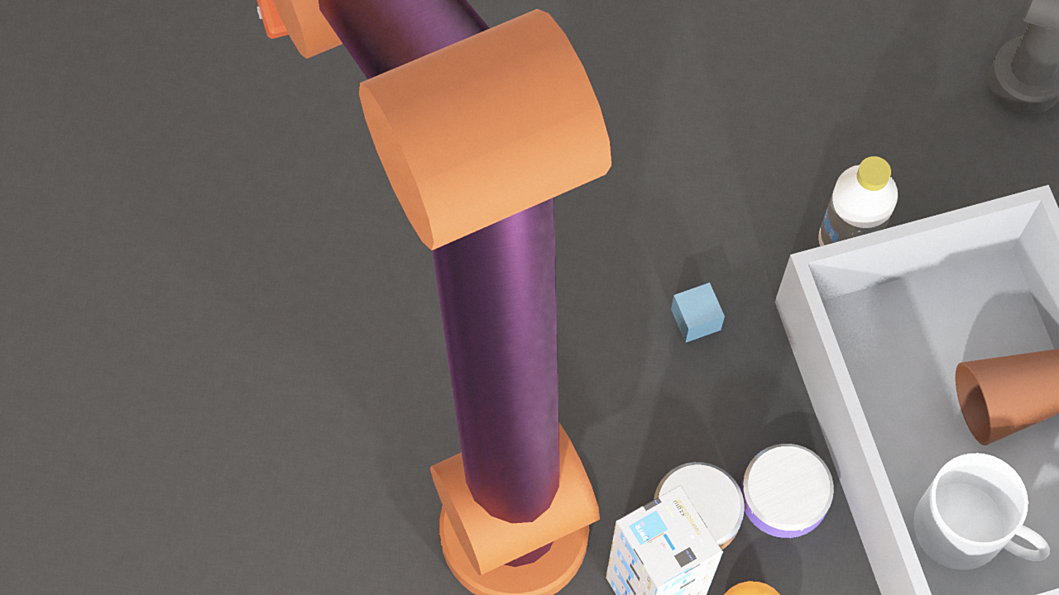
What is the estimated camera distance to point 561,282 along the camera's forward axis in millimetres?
1991

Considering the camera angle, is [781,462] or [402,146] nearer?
[402,146]

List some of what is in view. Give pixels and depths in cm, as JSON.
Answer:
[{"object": "box", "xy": [663, 549], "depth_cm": 168.4}, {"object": "can", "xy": [787, 490], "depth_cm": 187.6}]

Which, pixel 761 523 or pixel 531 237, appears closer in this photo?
pixel 531 237

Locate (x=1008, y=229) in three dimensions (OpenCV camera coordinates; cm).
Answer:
(46.7, -6.7, 194.8)

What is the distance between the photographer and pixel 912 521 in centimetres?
189.9

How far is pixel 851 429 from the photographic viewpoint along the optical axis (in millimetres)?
1822

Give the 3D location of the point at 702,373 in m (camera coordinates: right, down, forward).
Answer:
(0.170, 0.074, 1.956)

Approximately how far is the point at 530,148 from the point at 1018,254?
0.979 metres

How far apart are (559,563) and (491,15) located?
23.77 inches

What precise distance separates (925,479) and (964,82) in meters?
0.437

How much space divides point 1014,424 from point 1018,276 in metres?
0.186

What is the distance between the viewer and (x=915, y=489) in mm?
1911

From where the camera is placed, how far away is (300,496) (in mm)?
1907

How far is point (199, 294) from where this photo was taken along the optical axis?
1983mm

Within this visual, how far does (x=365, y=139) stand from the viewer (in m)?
2.048

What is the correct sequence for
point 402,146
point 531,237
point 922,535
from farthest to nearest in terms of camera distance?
point 922,535 → point 531,237 → point 402,146

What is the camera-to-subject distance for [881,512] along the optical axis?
5.895 feet
